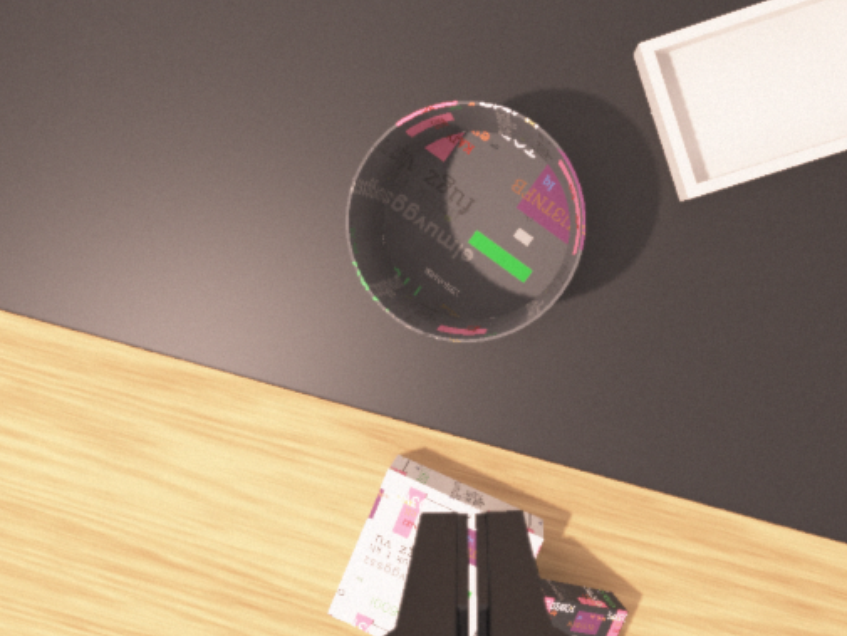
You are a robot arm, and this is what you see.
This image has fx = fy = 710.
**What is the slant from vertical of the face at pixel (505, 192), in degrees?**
90 deg

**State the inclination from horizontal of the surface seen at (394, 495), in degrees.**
0 deg

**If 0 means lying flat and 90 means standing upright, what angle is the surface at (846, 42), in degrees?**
0 deg

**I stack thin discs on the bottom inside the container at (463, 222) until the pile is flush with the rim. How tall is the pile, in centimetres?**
7.0 cm

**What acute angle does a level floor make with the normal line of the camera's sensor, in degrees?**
79 deg

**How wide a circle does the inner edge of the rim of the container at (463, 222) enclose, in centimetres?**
11.8 cm

